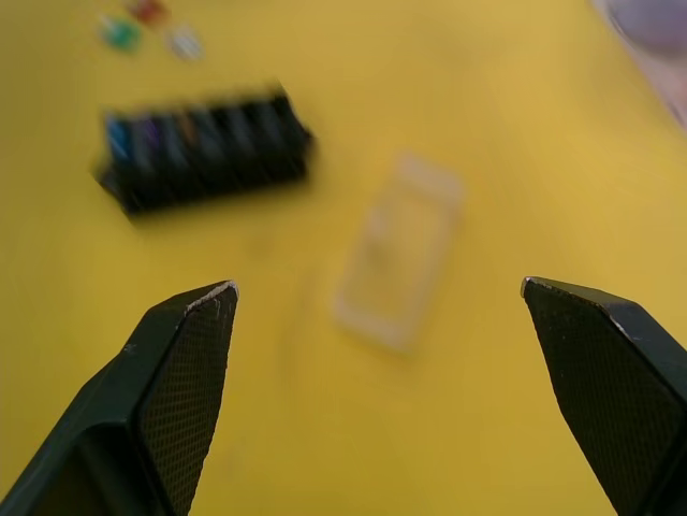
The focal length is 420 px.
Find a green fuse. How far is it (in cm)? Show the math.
Pixel: (122, 34)
Edges: (101, 30), (138, 39)
Size in the image = √((138 − 101)² + (39 − 30)²) = 38 px
Actual size ≈ 2.3 cm
Distance from the camera = focal length × actual size ÷ size in the image = 420 × 2.3 ÷ 38 = 25.4 cm
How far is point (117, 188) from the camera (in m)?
0.187
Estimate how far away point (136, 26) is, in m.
0.252
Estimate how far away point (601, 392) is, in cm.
7.3
